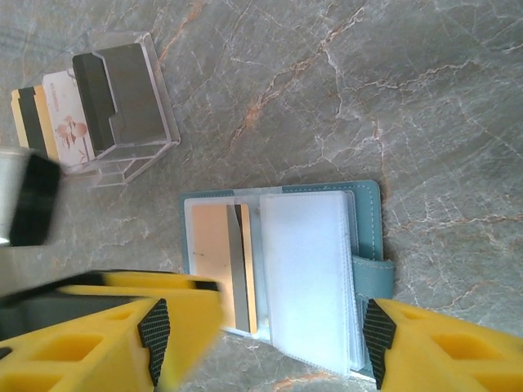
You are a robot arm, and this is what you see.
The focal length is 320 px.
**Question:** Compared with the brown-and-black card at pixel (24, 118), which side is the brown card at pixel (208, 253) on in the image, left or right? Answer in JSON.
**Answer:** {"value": "right"}

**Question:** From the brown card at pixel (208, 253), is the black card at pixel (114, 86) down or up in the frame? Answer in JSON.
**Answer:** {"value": "up"}

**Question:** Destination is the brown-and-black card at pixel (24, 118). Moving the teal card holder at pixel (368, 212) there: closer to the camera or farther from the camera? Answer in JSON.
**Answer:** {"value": "farther"}

